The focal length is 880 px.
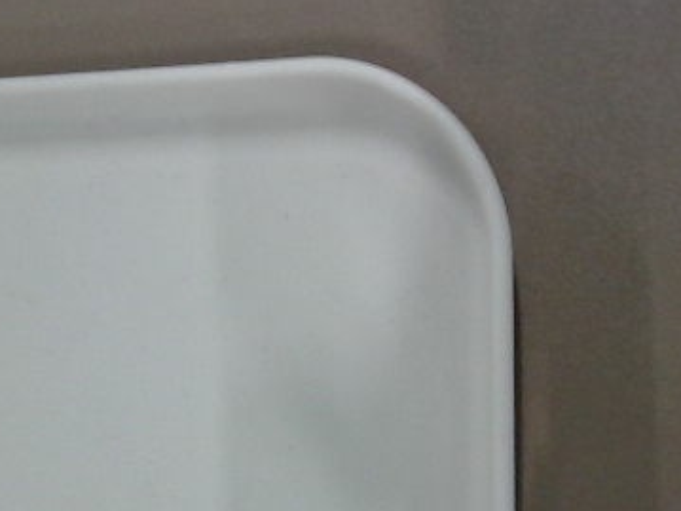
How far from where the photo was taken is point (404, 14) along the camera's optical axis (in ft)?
0.53

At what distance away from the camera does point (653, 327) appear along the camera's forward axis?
14.9 centimetres

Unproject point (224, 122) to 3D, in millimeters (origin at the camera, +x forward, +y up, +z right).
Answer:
(173, 26, -22)

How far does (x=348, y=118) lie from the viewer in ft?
0.54

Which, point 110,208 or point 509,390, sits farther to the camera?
point 110,208

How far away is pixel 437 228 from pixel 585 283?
29 mm

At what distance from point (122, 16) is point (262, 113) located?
4.0 centimetres

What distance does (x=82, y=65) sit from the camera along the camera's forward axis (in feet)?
0.62

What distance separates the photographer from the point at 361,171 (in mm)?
165

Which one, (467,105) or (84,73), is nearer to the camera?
(467,105)

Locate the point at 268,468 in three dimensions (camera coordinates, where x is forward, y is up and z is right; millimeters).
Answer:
(173, -41, -14)

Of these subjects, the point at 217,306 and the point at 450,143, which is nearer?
the point at 450,143

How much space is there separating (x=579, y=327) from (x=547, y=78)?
0.147ft

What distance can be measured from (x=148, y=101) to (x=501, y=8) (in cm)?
7.2

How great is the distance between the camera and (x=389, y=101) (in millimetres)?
159

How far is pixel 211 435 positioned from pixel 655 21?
11.4 centimetres

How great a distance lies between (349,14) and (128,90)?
47mm

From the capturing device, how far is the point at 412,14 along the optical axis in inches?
6.36

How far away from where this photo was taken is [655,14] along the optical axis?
14.5 centimetres

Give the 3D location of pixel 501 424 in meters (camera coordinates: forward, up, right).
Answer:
(0.155, -0.030, 0.029)

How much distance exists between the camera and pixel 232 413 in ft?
0.58
